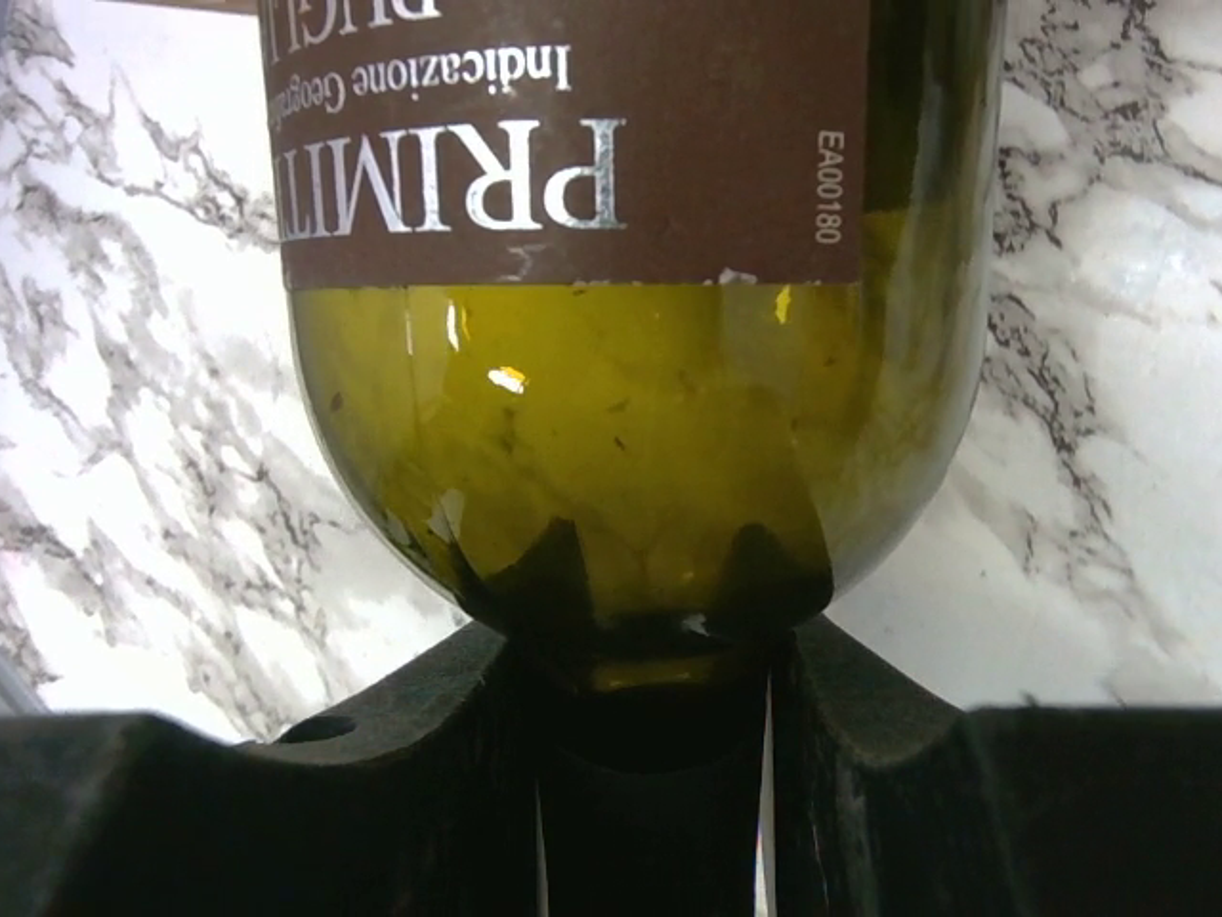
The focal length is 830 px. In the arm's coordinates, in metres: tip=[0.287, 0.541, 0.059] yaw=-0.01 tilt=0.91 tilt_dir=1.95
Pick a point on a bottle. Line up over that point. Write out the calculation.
Bottle: pixel (632, 201)
Going straight down, the gripper lands at: (747, 541)
Gap right in the image ≈ 0.041 m (as if seen from straight overhead; perspective puts the point's pixel left of the landing spot)
Gap up in the image ≈ 0.041 m
Image right, in the arm's axes = (cos(yaw), sin(yaw)) = (cos(-0.01), sin(-0.01)) = (1.000, -0.010)
Image up, in the arm's axes = (-sin(yaw), cos(yaw)) = (0.010, 1.000)
Move = gap right × image right + gap up × image up = 0.041 × (1.000, -0.010) + 0.041 × (0.010, 1.000) = (0.041, 0.041) m
Target = tip + move = (0.287, 0.541) + (0.041, 0.041) = (0.328, 0.582) m
Length of the move = √(0.041² + 0.041²) = 0.058 m
Lined up before the move (within 0.02 m)? 0.058 ≥ 0.02, so no
